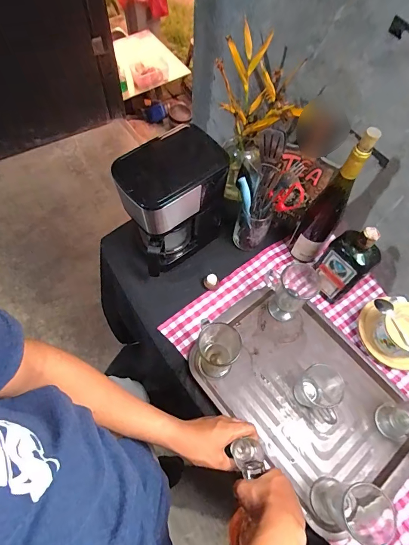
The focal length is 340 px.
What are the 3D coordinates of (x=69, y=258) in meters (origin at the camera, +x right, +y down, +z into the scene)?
(-0.647, -0.067, 1.613)

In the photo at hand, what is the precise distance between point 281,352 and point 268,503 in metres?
0.335

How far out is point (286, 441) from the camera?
63.5 cm

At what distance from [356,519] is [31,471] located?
22.90 inches

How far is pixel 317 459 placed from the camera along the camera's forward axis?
2.054ft

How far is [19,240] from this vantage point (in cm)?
166.7

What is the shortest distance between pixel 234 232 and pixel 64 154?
1.471m

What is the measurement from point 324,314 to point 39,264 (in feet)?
4.394

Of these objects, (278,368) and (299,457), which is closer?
(299,457)

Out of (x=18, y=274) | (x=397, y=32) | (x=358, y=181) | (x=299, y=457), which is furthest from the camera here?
(x=18, y=274)

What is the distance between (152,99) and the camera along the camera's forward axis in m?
2.510

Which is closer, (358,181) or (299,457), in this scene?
(299,457)

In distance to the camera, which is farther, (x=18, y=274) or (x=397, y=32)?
(x=18, y=274)

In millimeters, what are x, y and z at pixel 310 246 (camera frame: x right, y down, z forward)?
(246, -60, 781)

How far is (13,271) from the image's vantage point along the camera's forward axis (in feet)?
5.024

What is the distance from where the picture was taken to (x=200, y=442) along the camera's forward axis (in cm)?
49.3

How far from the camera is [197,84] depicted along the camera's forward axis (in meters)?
1.042

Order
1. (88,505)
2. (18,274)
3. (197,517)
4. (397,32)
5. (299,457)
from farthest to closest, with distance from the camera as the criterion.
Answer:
1. (18,274)
2. (197,517)
3. (299,457)
4. (397,32)
5. (88,505)

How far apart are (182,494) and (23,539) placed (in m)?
1.203

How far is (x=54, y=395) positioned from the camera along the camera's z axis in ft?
1.166

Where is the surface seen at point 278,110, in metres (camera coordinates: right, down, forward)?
(0.145, -0.318, 0.658)

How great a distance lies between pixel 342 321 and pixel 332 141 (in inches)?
15.37

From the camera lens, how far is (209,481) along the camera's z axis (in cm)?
123.0
